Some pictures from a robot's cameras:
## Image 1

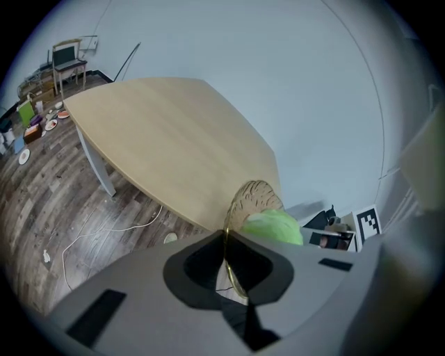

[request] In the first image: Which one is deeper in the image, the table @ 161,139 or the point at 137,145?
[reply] Probably the table @ 161,139.
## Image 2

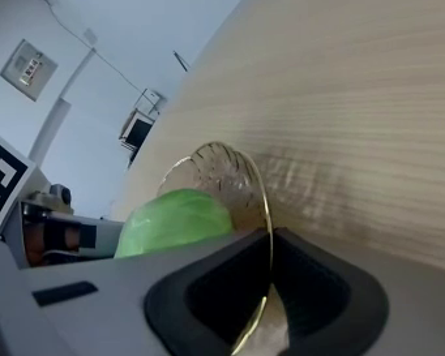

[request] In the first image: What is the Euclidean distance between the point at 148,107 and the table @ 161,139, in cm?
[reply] The distance is about 13.9 centimetres.
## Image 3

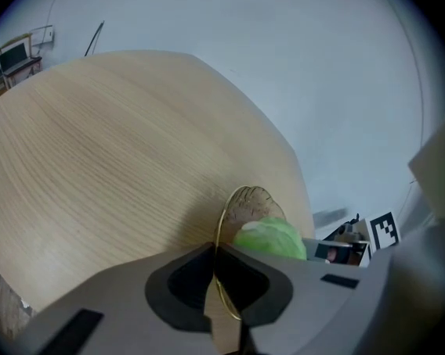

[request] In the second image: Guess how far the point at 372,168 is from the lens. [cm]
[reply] Approximately 10.7 centimetres.
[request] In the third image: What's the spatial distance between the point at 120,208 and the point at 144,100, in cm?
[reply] Just about 18.6 centimetres.
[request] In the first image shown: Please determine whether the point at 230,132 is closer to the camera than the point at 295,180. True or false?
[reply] true
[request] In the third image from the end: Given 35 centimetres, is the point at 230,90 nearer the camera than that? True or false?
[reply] false
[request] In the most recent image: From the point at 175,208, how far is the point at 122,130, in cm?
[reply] Somewhere around 12.6 centimetres.
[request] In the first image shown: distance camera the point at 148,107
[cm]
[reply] About 24.6 centimetres from the camera.
